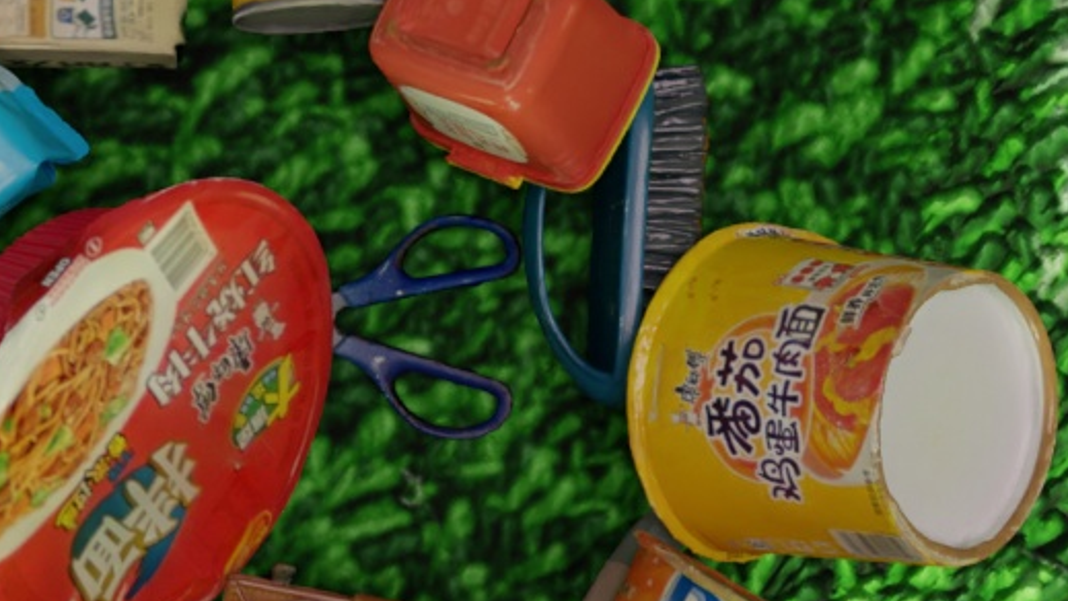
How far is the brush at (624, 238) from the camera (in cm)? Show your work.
Edges: (645, 95), (622, 407)
Physical size across the view ≈ 12.7 cm
Size in pixels = √((645 − 622)² + (407 − 95)²) = 313 px
Focal length ≈ 1890 px
Distance from the camera = focal length × physical size ÷ size in pixels = 1890 × 12.7 ÷ 313 = 76.7 cm
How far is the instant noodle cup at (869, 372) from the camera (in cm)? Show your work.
Edges: (624, 399), (1059, 399)
Physical size across the view ≈ 16.6 cm
Size in pixels = 1059 − 624 = 435 px
Distance from the camera = focal length × physical size ÷ size in pixels = 1890 × 16.6 ÷ 435 = 72.1 cm
